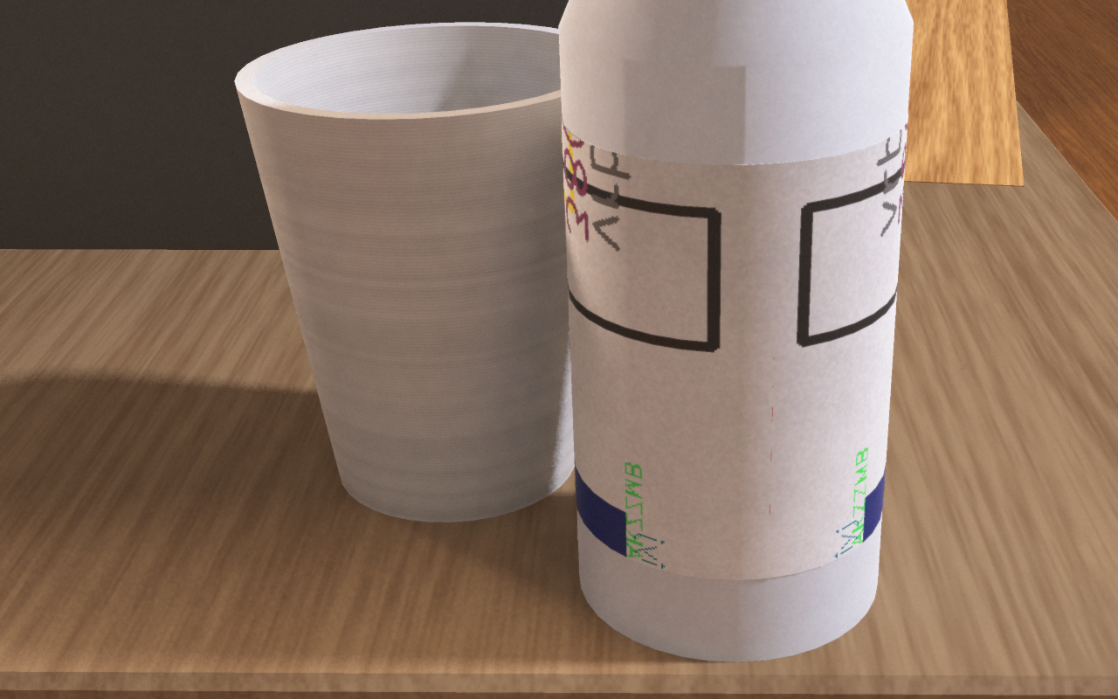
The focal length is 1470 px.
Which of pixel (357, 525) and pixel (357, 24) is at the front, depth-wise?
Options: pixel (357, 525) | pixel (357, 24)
pixel (357, 525)
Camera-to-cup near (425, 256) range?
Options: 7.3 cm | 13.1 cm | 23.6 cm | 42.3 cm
23.6 cm
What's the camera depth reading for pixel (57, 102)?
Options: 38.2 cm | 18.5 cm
38.2 cm
